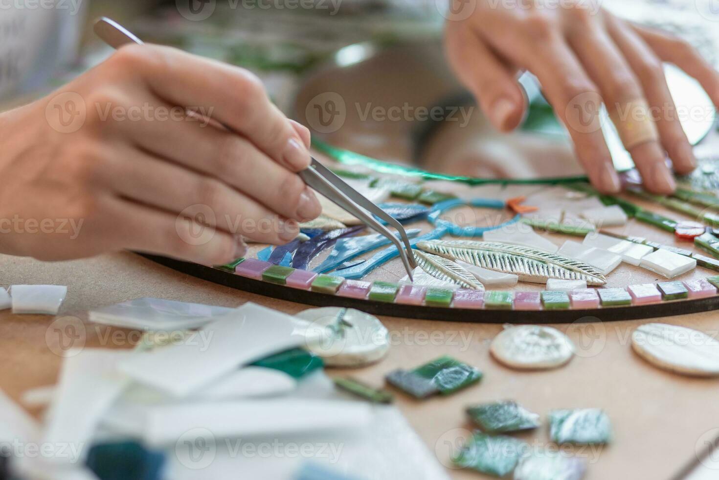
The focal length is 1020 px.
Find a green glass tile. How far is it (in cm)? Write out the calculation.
Position in the image: (503, 417)
Edge pixels: (466, 413), (538, 420)
Apparent size = √((538 − 466)² + (420 − 413)²) = 72 px
Physical size ≈ 2.2 cm
Distance from the camera = focal length × physical size ÷ apparent size = 1020 × 2.2 ÷ 72 = 31.2 cm
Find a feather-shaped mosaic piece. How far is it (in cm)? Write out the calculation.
Position in the image: (515, 260)
Edge pixels: (417, 243), (605, 279)
Apparent size = √((605 − 417)² + (279 − 243)²) = 191 px
Physical size ≈ 7.2 cm
Distance from the camera = focal length × physical size ÷ apparent size = 1020 × 7.2 ÷ 191 = 38.5 cm
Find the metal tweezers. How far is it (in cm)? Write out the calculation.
Position in the image: (307, 174)
Edge pixels: (99, 18), (415, 263)
Apparent size = √((415 − 99)² + (263 − 18)²) = 400 px
Physical size ≈ 14.0 cm
Distance from the camera = focal length × physical size ÷ apparent size = 1020 × 14.0 ÷ 400 = 35.7 cm
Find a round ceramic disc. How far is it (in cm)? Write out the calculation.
Position in the image: (346, 336)
Edge pixels: (295, 315), (389, 348)
Apparent size = √((389 − 295)² + (348 − 315)²) = 100 px
Physical size ≈ 3.3 cm
Distance from the camera = focal length × physical size ÷ apparent size = 1020 × 3.3 ÷ 100 = 33.7 cm
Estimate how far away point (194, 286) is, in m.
0.382
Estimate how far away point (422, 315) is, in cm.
35.9
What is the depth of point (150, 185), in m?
0.329
